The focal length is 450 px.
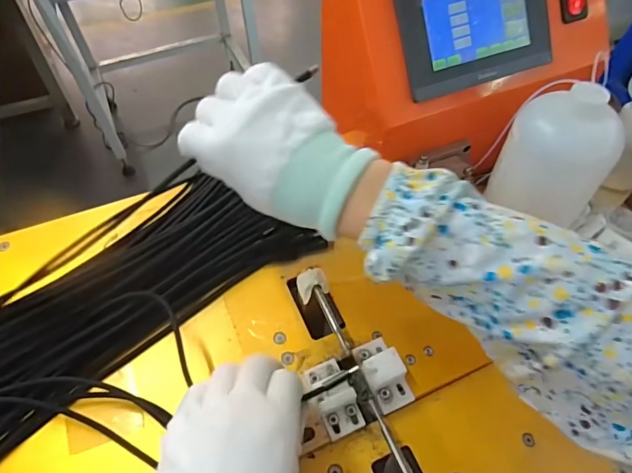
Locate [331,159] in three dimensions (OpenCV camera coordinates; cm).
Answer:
(0.9, -4.5, 26.0)

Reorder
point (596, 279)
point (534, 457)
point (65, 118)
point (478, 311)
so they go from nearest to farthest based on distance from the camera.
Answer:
1. point (596, 279)
2. point (478, 311)
3. point (534, 457)
4. point (65, 118)

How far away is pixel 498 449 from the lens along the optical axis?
12.47 inches

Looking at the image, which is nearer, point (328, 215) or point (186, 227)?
point (328, 215)

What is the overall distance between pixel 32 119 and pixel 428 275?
160.9cm

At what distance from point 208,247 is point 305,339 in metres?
0.113

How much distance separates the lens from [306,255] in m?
0.407

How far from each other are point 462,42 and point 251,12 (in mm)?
1043

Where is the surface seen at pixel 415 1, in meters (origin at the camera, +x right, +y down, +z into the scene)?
(0.074, -0.176, 0.323)

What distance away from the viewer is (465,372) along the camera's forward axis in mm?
341

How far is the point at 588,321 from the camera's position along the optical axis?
0.702 ft

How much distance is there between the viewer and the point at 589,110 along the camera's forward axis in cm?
32.0

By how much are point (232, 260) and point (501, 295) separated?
23.1 centimetres

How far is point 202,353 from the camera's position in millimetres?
351

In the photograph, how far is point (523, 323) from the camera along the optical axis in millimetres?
233

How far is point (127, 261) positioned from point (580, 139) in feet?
1.201

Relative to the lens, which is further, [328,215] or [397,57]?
[397,57]

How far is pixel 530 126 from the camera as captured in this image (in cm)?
34.4

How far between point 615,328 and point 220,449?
19.9 centimetres

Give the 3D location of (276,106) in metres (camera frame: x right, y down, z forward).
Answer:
(-0.024, -0.078, 0.264)

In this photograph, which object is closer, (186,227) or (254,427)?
(254,427)

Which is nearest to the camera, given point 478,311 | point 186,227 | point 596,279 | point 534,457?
point 596,279

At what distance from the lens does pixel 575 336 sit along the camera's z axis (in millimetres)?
218
